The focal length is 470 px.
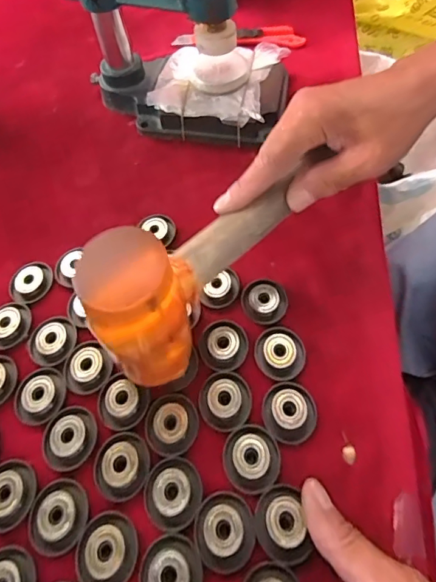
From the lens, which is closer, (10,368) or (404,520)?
(404,520)

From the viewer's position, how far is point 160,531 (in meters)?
0.325

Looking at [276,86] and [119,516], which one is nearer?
[119,516]

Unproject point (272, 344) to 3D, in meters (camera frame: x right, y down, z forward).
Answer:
(0.038, 0.025, 0.356)

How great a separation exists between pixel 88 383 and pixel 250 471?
116 mm

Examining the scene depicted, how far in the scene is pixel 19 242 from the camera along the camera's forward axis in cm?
40.8

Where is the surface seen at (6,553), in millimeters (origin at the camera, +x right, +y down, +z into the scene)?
(-117, 127, 325)

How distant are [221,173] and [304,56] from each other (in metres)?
0.196

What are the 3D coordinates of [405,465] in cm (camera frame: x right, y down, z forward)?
(11.2, 8.9, 33.6)

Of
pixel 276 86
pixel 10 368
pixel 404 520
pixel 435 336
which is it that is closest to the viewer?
pixel 404 520

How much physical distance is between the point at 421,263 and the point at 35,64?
0.492 meters

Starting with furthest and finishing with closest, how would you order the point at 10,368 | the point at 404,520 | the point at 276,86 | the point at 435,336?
the point at 435,336
the point at 276,86
the point at 10,368
the point at 404,520

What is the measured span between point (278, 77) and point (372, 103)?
18.6cm

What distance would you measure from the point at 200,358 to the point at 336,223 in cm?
15.2

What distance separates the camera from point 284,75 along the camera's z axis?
1.431 feet

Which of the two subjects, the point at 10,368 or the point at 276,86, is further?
the point at 276,86

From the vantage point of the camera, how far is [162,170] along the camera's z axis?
44.2 centimetres

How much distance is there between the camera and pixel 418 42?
1.050 m

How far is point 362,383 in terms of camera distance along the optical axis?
35.8 cm

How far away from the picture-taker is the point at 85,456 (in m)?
0.340

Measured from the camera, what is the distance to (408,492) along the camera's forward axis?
1.075 ft

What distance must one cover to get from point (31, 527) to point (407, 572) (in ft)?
0.656

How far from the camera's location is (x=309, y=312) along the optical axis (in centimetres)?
37.2
